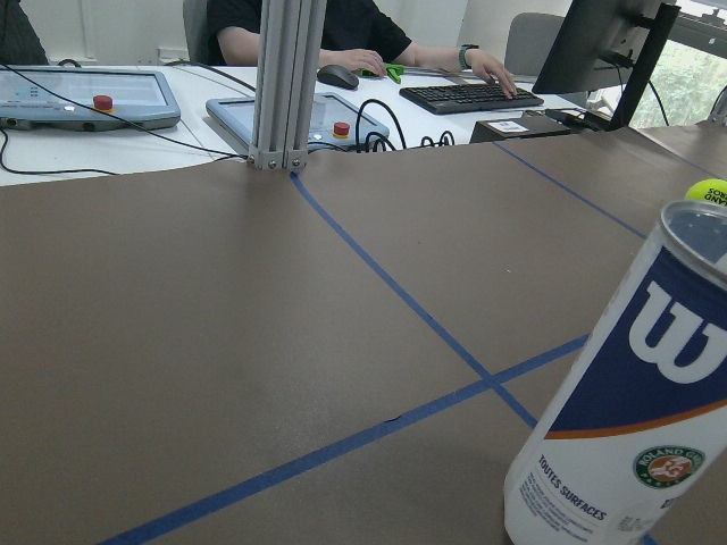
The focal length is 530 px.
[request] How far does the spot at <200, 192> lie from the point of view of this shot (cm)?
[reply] Close to 57.2 centimeters.
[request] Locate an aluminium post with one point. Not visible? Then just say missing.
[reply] <284, 78>
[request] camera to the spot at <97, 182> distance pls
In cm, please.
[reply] That's 55.1 centimeters.
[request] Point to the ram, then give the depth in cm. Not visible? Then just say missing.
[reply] missing
